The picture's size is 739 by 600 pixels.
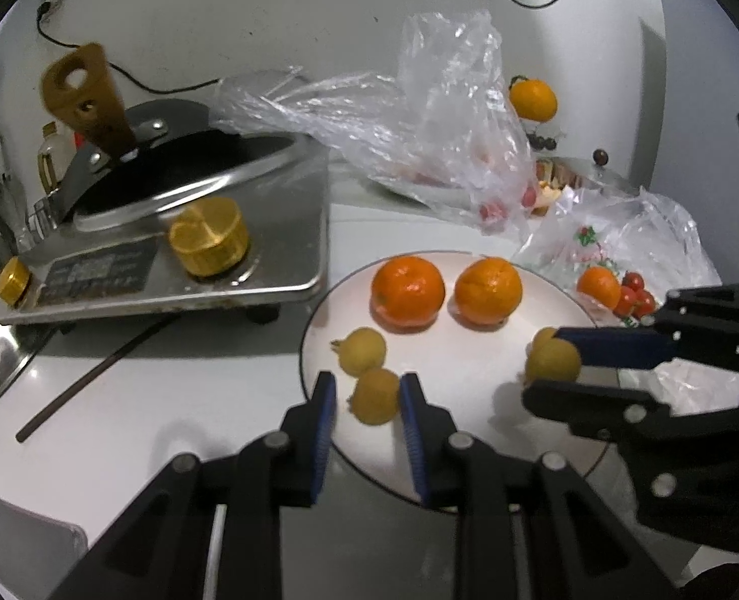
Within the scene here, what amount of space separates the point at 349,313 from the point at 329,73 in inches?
19.63

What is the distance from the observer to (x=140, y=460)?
0.12 meters

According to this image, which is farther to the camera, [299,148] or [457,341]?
[299,148]

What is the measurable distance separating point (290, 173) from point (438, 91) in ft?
0.53

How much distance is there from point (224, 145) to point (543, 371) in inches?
12.59

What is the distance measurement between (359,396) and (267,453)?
0.07 meters

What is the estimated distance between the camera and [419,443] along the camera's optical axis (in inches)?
3.16

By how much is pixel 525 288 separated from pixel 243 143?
11.29 inches

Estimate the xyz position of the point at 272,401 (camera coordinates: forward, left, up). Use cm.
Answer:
(16.0, 5.4, -5.7)

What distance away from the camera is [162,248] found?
0.502 ft

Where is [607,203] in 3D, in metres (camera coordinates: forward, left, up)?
(0.239, -0.246, 0.101)

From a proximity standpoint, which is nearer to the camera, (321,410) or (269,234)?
(321,410)

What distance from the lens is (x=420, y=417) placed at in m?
0.09

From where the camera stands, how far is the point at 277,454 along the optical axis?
71 millimetres

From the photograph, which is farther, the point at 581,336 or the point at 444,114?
the point at 444,114

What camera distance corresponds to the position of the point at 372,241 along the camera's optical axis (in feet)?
0.98

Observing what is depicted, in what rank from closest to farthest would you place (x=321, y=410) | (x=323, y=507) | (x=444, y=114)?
(x=321, y=410)
(x=323, y=507)
(x=444, y=114)

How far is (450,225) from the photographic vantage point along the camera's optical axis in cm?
32.9

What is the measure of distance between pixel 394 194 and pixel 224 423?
0.35 m

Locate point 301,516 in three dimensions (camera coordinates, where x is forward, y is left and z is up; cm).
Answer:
(11.1, 3.0, -9.7)

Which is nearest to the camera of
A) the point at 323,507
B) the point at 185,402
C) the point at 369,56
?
the point at 323,507

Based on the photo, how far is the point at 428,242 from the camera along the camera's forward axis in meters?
0.30

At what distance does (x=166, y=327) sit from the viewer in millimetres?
204
